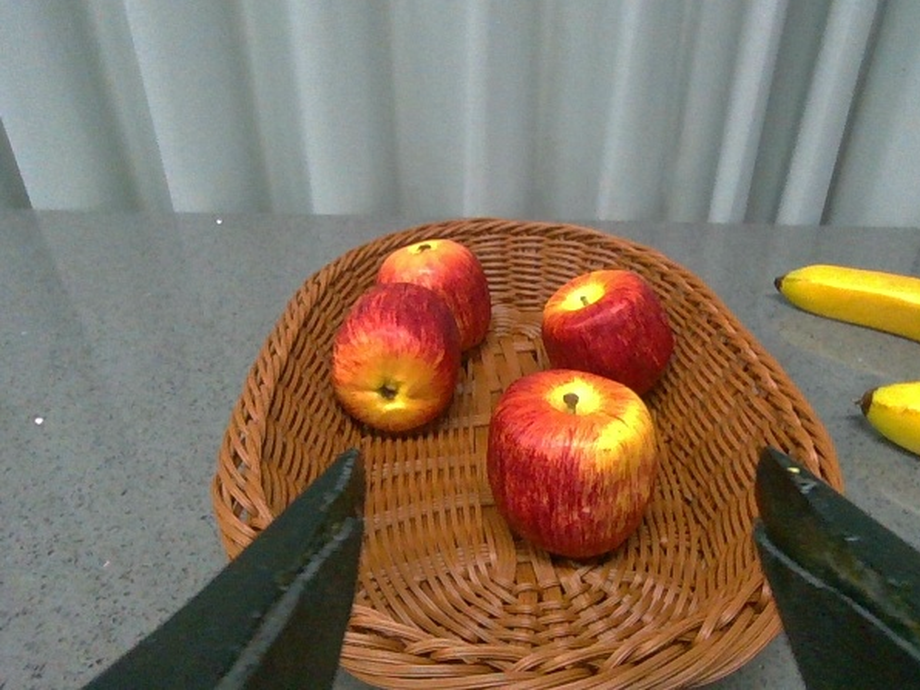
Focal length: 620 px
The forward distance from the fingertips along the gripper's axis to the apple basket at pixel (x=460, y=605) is 7.2cm.
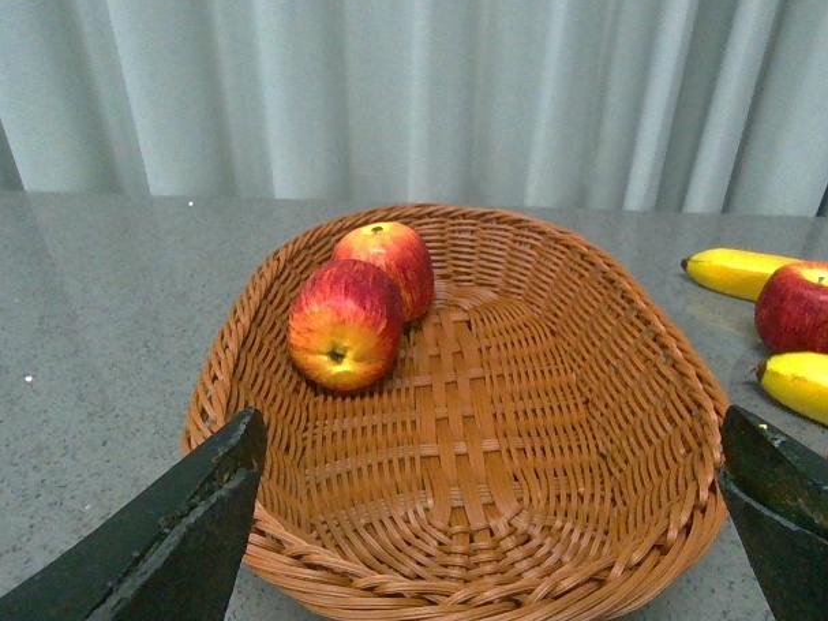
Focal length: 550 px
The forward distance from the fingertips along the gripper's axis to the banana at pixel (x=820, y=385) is 17.5cm.
